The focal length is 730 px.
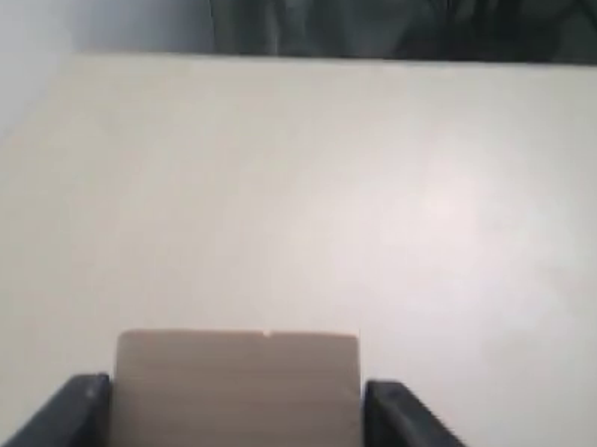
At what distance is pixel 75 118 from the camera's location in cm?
74.4

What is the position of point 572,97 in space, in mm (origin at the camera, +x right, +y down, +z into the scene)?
(257, -119, 728)

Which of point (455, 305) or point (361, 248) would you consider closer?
point (455, 305)

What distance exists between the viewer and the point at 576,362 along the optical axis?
49.1 centimetres

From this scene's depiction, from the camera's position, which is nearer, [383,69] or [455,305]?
[455,305]

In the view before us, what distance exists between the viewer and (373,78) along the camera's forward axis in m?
0.775

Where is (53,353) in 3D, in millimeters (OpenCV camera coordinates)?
(-173, 92, 506)

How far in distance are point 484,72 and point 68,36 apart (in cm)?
44.1

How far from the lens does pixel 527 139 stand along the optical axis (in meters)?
0.680

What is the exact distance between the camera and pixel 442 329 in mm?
515

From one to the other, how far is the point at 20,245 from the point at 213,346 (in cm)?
52.4

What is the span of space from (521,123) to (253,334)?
2.058ft

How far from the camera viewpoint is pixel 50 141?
71.3cm

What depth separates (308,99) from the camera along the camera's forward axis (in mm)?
750

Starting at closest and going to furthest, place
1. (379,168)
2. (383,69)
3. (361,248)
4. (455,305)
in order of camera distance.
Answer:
(455,305) < (361,248) < (379,168) < (383,69)

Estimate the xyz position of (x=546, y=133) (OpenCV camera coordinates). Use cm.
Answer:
(22.0, -8.0, 68.5)

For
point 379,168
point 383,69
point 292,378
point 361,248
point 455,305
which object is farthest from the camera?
point 383,69

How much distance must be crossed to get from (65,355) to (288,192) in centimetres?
23.6

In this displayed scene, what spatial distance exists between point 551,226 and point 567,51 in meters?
1.662

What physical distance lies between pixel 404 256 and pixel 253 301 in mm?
122

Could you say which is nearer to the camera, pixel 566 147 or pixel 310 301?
pixel 310 301

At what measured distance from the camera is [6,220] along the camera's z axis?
62.2 cm

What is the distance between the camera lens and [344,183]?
64.3cm
